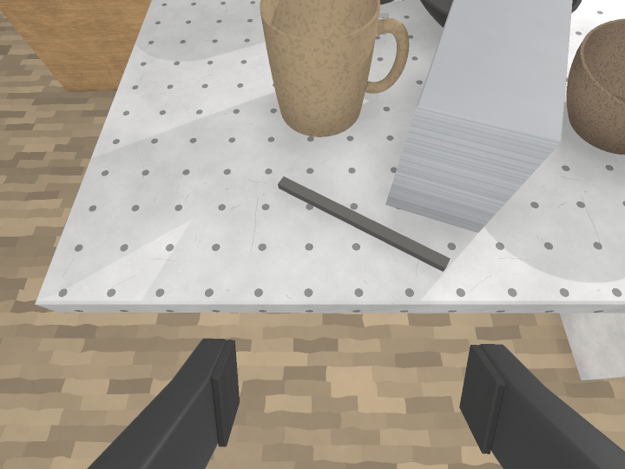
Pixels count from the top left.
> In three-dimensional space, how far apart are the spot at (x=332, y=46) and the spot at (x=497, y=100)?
11.4 centimetres.
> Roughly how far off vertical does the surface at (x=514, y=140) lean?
0 deg.
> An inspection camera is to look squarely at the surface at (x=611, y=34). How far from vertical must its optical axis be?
77 deg.
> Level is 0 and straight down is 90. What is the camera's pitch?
63 deg.
